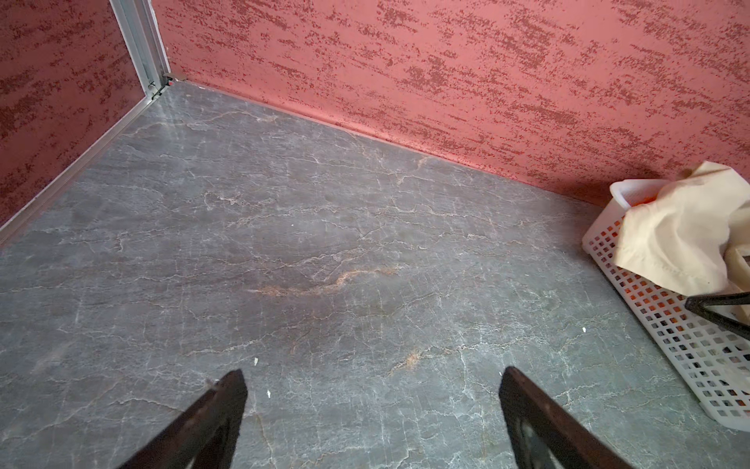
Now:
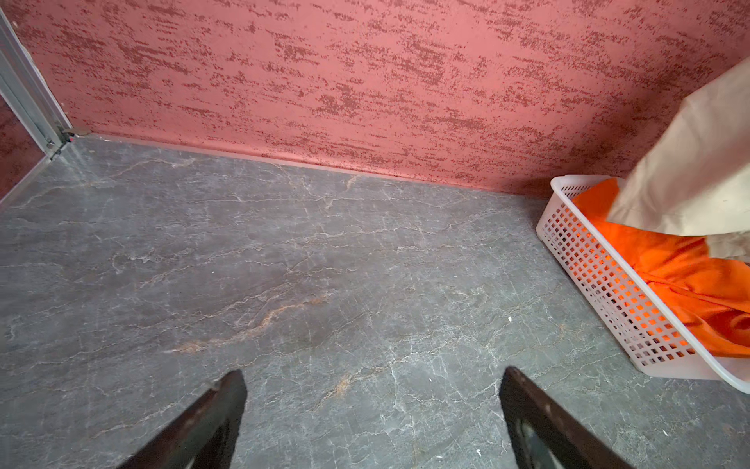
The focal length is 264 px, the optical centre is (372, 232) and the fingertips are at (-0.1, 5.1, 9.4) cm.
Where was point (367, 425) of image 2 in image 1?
[436, 404]
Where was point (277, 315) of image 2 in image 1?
[350, 278]
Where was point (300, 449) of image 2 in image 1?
[371, 412]
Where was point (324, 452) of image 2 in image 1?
[394, 420]
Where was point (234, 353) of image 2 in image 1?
[311, 305]
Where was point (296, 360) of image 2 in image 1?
[368, 324]
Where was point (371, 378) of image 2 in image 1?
[441, 358]
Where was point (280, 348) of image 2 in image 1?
[353, 310]
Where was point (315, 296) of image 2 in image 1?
[387, 266]
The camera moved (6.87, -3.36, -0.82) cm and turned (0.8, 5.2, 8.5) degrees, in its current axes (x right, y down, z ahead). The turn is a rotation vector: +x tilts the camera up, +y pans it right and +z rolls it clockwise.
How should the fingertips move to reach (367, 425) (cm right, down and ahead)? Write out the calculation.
Same point in image 1: (436, 404)
Lens distortion: small
With the camera's turn undone = (436, 404) rotated by (-0.8, -5.2, -8.5) degrees = (436, 396)
Disparity in x = 436 - 367 = 69 px
Pixels from centre = 436 - 372 = 64 px
Depth = (focal length * move right - pixels from centre * move ahead) / disparity = (264 * 6.87 - 64 * (-0.82)) / 69 = (1813.68 - (-52.48)) / 69 = 1866.16 / 69 = 27.0 cm
Right of the camera: about -0.5 cm
Down from the camera: about 18.4 cm
Offset = (right, down, depth) - fingertips = (-0.5, 18.4, 27.0) - (-0.1, 5.1, 9.4) = (-0.4, 13.3, 17.6) cm
Would the fingertips close on that exact spot? no
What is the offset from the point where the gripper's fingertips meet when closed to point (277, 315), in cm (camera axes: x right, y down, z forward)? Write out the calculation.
Same point in image 1: (350, 278)
Lens distortion: small
With the camera's turn undone = (350, 278) rotated by (-0.8, -5.2, -8.5) degrees = (333, 287)
Disparity in x = 333 - 277 = 56 px
Pixels from centre = 333 - 372 = -39 px
Depth = (focal length * move right - pixels from centre * move ahead) / disparity = (264 * 6.87 - (-39) * (-0.82)) / 56 = (1813.68 - 31.98) / 56 = 1781.7 / 56 = 31.8 cm
Right of the camera: about -11.4 cm
Down from the camera: about 9.4 cm
Offset = (right, down, depth) - fingertips = (-11.4, 9.4, 31.8) - (-0.1, 5.1, 9.4) = (-11.3, 4.3, 22.4) cm
Would the fingertips close on that exact spot? no
